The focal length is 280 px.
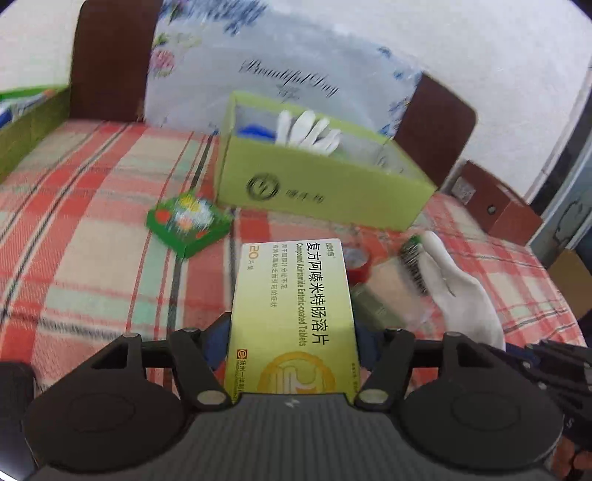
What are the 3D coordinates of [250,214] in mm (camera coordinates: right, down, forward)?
(-46, -40, 302)

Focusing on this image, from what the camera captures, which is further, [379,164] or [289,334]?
[379,164]

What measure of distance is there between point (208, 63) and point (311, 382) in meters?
0.452

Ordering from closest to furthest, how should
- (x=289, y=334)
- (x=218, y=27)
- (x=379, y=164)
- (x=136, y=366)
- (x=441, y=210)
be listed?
(x=136, y=366) < (x=289, y=334) < (x=218, y=27) < (x=379, y=164) < (x=441, y=210)

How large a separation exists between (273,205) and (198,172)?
0.112m

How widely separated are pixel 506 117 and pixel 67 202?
914mm

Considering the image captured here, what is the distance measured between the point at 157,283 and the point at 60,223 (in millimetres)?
128

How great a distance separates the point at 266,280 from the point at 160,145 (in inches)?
12.49

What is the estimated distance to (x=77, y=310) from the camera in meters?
0.156

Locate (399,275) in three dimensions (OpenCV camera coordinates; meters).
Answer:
(0.118, 0.028, 0.287)

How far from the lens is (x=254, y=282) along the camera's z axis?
5.90 inches

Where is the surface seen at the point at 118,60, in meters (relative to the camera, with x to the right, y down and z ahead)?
(-0.285, -0.313, 0.303)

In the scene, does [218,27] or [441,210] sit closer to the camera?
[218,27]

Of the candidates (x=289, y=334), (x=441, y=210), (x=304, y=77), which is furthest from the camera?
(x=441, y=210)

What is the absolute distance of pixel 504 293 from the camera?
1.277 feet

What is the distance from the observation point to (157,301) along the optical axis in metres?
0.192

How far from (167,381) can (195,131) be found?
0.418m

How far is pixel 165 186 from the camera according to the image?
0.287 metres

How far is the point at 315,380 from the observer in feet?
0.352

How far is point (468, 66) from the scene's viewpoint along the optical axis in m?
0.408

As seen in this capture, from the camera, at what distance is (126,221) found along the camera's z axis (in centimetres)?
23.3

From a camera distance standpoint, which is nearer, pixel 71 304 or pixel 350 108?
pixel 71 304

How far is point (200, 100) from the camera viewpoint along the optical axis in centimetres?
39.3
